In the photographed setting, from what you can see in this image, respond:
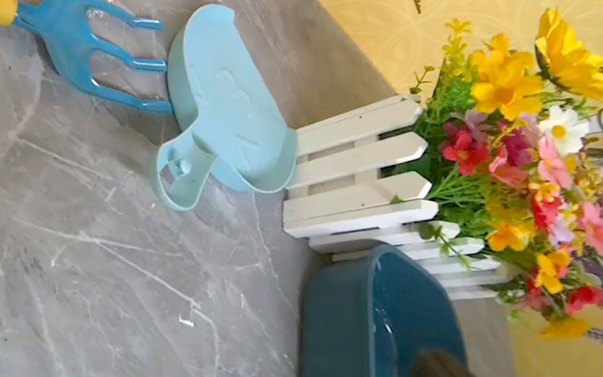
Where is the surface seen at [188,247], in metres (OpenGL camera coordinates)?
(-0.076, -0.036, -0.322)

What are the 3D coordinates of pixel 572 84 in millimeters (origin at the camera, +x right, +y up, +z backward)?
(168, 67, -360)

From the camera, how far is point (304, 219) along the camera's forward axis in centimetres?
41.0

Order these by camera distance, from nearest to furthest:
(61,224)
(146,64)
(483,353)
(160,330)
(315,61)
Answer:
(61,224), (160,330), (146,64), (315,61), (483,353)

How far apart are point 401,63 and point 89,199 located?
559 mm

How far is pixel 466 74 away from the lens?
1.014ft

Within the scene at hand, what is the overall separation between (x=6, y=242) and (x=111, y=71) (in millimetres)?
125

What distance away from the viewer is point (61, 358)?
0.23m

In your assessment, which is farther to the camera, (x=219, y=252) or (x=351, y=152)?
(x=351, y=152)

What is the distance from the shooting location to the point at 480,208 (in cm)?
39.2

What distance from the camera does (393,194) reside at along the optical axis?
1.213 ft

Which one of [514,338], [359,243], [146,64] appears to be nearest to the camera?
[146,64]

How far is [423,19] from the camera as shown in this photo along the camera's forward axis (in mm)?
659

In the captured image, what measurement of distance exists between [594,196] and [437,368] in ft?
1.23

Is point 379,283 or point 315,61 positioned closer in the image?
point 379,283

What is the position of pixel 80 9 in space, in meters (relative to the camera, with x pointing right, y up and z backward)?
(-0.136, 0.104, -0.266)

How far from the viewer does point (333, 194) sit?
1.319ft

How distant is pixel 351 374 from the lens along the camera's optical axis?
0.36 meters

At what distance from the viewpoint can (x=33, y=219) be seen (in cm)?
22.9

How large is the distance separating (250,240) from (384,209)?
0.10 m

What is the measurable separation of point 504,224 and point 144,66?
266 millimetres

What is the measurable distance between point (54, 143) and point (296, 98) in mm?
280

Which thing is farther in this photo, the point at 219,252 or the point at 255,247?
the point at 255,247
